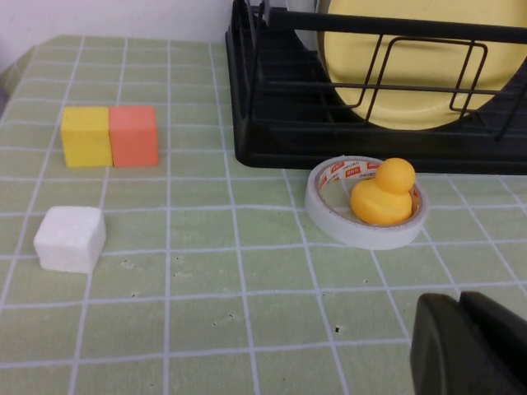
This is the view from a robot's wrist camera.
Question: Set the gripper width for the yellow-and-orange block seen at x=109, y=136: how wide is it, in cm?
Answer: Around 4.9 centimetres, I'd say.

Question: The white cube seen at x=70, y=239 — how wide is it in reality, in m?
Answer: Something like 0.045 metres.

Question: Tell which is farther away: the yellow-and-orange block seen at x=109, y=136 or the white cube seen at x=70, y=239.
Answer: I'd go with the yellow-and-orange block.

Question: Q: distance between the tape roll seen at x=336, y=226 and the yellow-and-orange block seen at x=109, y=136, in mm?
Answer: 197 millimetres or so.

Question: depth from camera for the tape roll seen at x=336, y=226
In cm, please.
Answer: Depth: 37.3 centimetres.

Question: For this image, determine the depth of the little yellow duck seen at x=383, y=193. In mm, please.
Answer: 385 millimetres from the camera.

